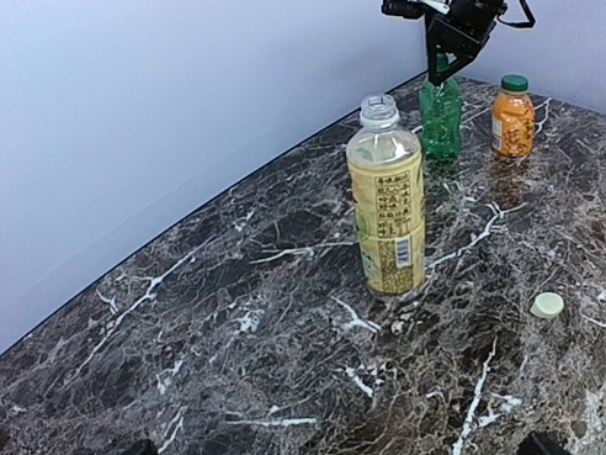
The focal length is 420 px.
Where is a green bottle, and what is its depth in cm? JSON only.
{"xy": [441, 100], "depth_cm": 55.8}
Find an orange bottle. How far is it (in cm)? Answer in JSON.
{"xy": [511, 115], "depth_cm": 55.4}
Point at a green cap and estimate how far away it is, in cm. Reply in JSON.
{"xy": [511, 81], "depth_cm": 53.8}
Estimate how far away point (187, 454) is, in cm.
33.8
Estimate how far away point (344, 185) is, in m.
0.610
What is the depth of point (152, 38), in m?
0.506
